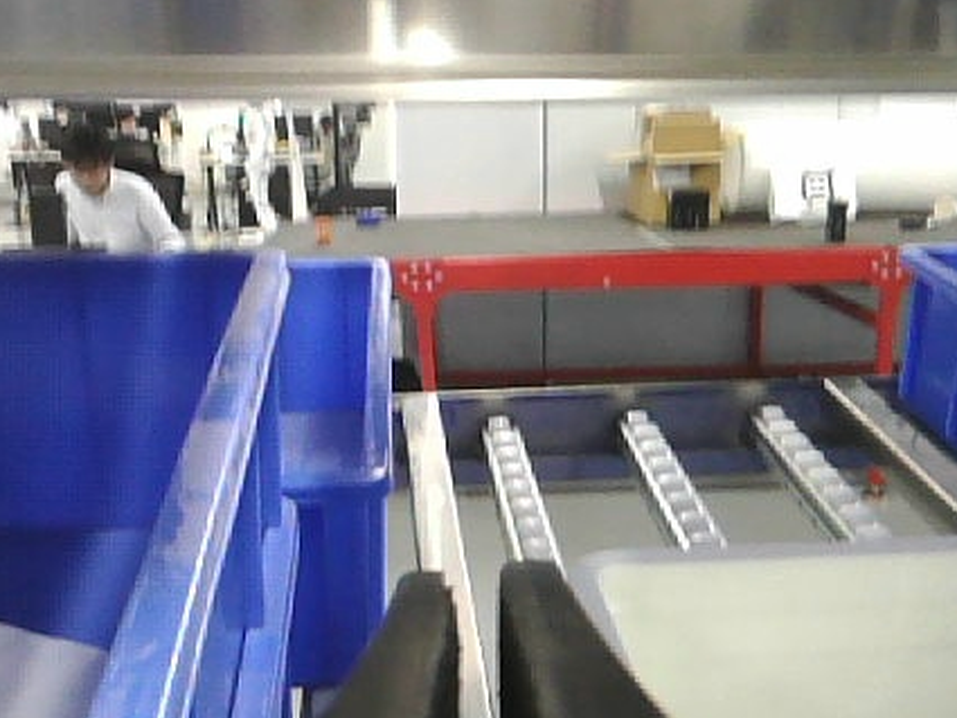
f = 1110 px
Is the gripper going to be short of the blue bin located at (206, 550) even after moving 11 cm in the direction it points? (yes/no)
yes
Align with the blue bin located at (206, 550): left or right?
left
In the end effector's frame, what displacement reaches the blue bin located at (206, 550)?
left by 6.9 cm, then down by 8.9 cm, then forward by 16.4 cm
